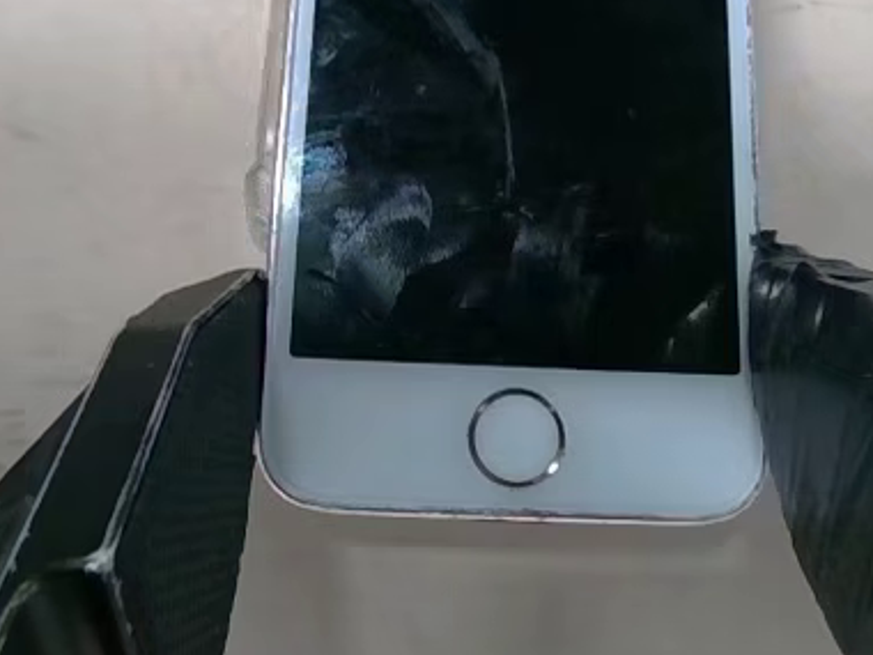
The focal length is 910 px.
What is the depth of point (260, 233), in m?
0.11
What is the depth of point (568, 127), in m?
0.10
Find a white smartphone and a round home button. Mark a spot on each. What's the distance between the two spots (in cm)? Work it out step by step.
White smartphone: pixel (513, 217), depth ~ 10.0 cm
Round home button: pixel (518, 435), depth ~ 9.6 cm
Difference in the image plane ~ 2.3 cm
Depth difference = 10.0 - 9.6 = 0.4 cm
Straight-line distance = sqrt(difference in the image plane**2 + depth difference**2) = sqrt(2.3**2 + 0.4**2) = 2.3 cm
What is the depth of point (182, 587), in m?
0.07
